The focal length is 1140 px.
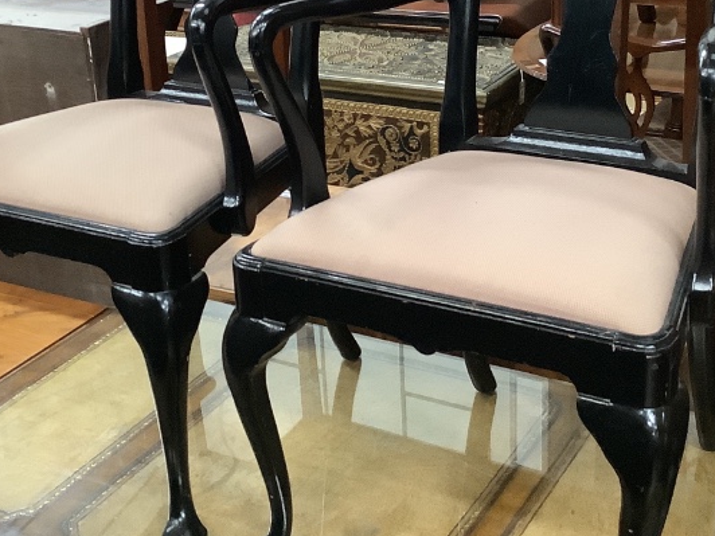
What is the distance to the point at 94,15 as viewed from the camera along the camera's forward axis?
2.00 m

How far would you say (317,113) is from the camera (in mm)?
1517

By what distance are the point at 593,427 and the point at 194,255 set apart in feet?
1.66

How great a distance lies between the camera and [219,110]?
1263mm

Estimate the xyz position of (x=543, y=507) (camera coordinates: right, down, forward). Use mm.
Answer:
(237, 303, 1463)

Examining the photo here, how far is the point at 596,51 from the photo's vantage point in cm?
135

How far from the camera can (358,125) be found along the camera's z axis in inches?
100

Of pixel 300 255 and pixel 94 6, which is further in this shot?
pixel 94 6

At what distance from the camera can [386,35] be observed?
299 cm

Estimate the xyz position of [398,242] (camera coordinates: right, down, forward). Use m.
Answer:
(0.04, -0.03, 1.11)

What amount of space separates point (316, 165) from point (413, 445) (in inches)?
18.6

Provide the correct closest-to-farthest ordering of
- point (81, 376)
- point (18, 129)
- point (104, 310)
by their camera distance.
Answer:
1. point (18, 129)
2. point (81, 376)
3. point (104, 310)

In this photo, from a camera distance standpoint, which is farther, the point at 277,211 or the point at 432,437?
the point at 277,211

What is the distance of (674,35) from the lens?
8.97ft

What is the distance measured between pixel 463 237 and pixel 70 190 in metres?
0.49

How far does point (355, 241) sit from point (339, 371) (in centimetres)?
69

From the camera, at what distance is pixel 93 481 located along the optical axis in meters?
1.56

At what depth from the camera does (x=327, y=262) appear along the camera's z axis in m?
1.14

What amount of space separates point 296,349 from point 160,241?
63 centimetres

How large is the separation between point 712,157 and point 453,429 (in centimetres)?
73

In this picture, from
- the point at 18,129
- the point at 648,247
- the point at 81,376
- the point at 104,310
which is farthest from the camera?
the point at 104,310

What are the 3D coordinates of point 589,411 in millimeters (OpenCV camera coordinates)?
(211, 131, 1044)
